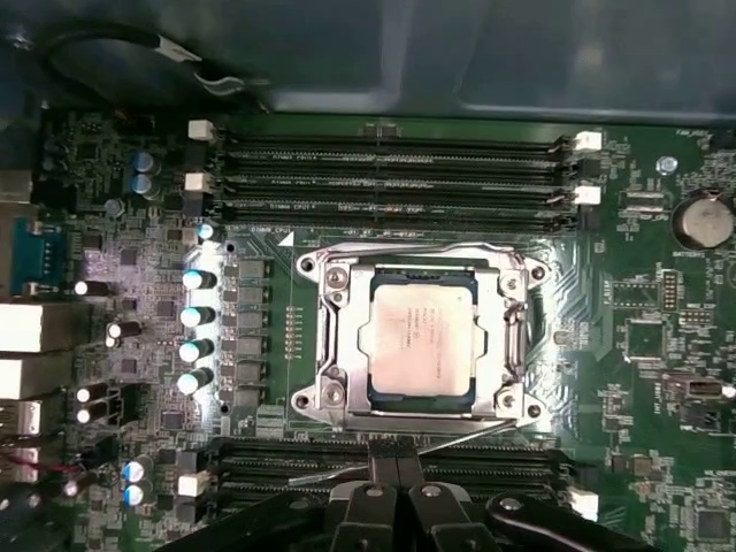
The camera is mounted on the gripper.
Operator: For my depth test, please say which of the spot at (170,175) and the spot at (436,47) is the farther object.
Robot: the spot at (170,175)
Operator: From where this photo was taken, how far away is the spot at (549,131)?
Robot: 18.5 centimeters
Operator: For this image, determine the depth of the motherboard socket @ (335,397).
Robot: 18.1 centimeters
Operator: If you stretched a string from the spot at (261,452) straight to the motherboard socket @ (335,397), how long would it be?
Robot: 3.8 centimeters
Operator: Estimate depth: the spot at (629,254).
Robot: 18.6 centimeters
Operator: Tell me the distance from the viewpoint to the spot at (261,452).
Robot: 18.3 centimeters
